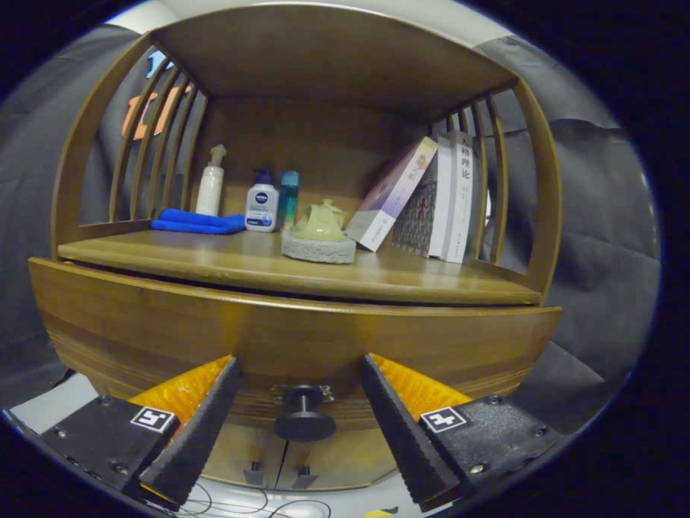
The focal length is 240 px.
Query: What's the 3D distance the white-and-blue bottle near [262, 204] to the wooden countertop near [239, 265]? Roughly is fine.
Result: 313 millimetres
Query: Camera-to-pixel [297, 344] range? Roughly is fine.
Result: 133 millimetres
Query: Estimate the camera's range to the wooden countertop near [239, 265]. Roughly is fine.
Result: 158 millimetres
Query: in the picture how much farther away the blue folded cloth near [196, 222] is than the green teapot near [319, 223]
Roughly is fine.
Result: 100 millimetres
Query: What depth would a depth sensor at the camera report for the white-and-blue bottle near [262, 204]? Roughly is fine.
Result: 434 millimetres
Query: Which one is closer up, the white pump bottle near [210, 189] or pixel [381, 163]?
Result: The white pump bottle near [210, 189]
